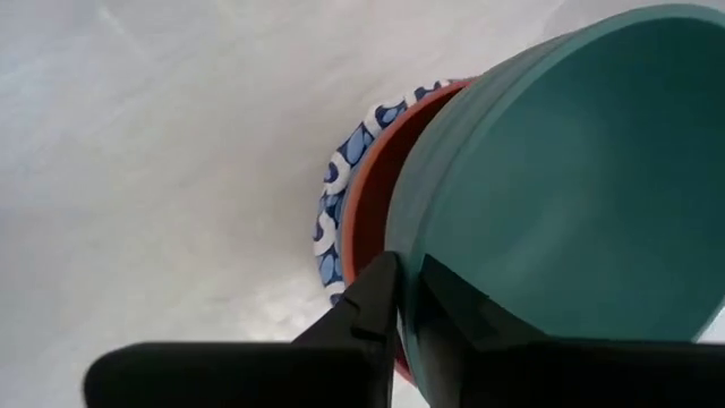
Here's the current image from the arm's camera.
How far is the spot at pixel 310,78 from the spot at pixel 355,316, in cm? About 22 cm
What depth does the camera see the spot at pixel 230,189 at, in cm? About 23 cm
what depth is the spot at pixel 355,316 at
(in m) About 0.07 m
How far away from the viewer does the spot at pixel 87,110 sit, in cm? About 21 cm
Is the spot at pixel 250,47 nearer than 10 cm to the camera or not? No
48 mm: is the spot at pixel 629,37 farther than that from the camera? Yes
